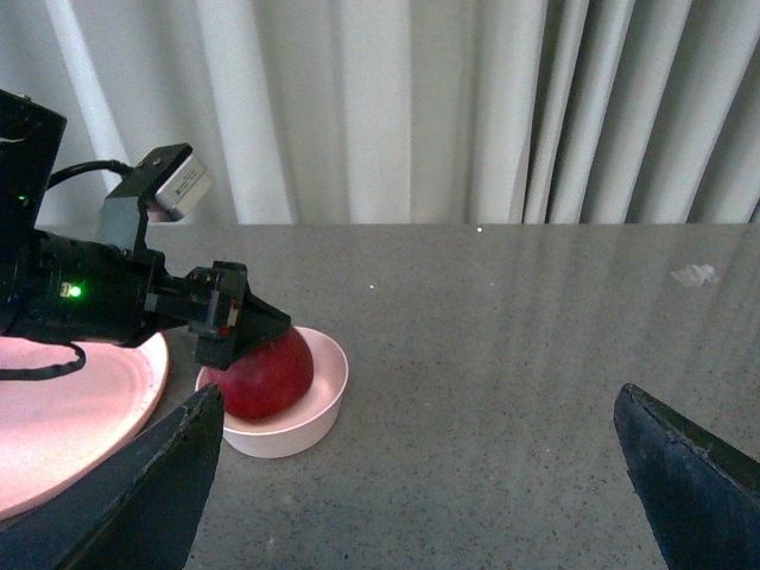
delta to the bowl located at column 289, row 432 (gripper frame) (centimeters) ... 7.4 to the left, then 19.0 down, then 16.8 forward
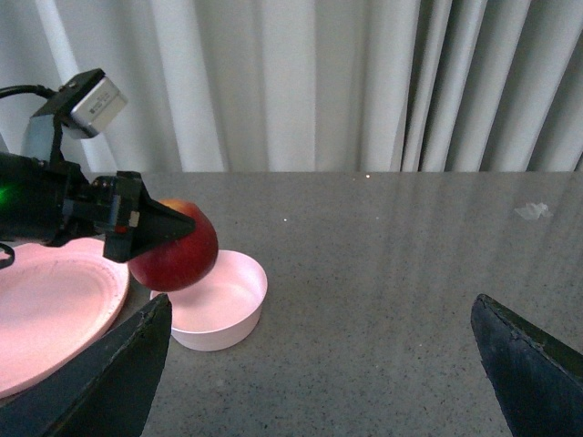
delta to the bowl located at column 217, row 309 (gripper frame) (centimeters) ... 9.2 to the left, then 21.8 down, then 22.6 forward
